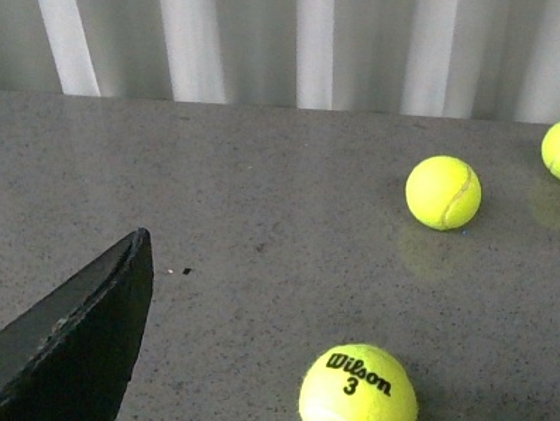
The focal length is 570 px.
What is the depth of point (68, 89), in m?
0.719
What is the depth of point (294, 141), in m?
0.633
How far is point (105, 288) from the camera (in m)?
0.081
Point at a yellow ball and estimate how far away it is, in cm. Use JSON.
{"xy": [357, 403], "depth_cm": 30.3}
